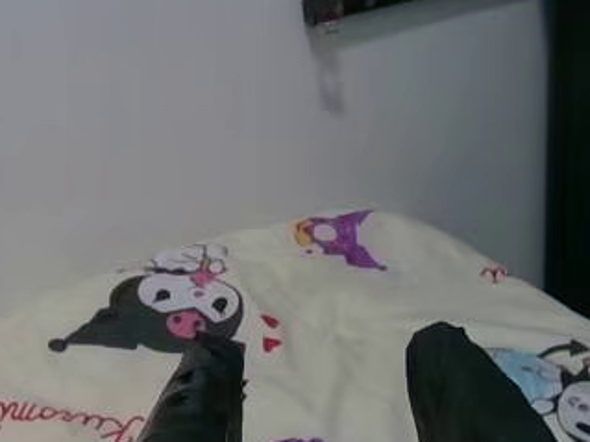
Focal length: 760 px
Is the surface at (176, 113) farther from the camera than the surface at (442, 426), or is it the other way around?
the surface at (176, 113)
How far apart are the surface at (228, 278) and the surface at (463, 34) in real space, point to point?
approx. 487 mm
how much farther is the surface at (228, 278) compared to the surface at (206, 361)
approx. 754 mm
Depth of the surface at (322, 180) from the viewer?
approx. 1016 mm
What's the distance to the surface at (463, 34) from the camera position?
approx. 1068 mm
